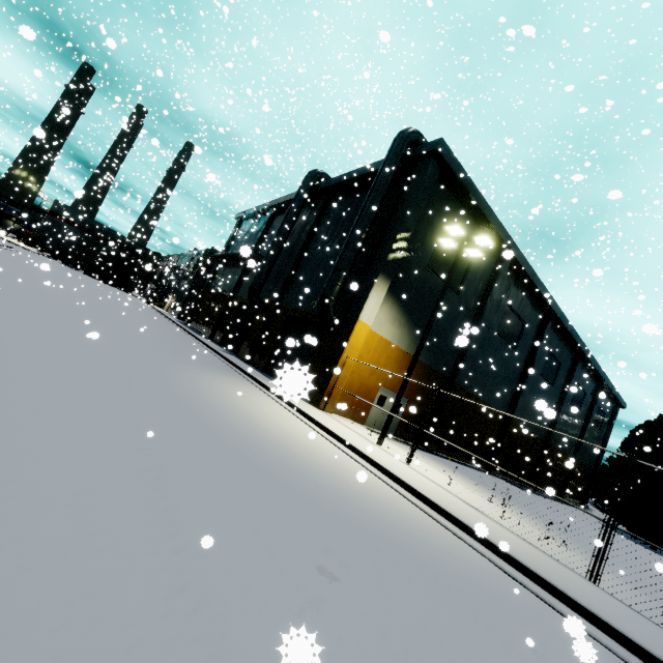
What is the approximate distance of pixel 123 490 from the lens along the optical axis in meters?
3.54

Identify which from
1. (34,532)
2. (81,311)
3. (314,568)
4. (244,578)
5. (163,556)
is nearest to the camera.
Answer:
(34,532)

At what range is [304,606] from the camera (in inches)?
120

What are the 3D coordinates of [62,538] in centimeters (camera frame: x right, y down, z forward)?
(-211, 163, 261)

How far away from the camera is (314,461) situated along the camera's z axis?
7984 millimetres

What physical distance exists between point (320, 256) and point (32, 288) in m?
15.8

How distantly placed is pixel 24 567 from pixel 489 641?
15.4 ft

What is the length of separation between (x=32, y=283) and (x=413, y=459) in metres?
20.1

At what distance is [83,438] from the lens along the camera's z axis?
4.23m

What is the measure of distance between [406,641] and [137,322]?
71.1 feet

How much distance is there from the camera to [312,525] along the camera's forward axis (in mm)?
4695

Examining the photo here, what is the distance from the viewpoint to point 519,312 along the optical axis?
1083 inches

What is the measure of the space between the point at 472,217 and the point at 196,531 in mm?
23189

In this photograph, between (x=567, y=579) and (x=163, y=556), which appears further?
(x=567, y=579)

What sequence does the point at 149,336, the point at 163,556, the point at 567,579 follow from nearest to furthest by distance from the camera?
the point at 163,556, the point at 567,579, the point at 149,336

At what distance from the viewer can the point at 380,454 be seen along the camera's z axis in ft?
38.3

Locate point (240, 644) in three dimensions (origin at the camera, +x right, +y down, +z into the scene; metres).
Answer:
(-0.66, 2.27, 2.40)

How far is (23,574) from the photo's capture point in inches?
86.0

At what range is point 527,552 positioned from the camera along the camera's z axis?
757cm

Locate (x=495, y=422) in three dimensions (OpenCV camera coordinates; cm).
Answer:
(1395, 770, 2816)

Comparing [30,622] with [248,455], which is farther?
[248,455]

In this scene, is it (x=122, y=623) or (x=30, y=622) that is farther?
(x=122, y=623)

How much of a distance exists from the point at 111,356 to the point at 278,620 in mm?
8614
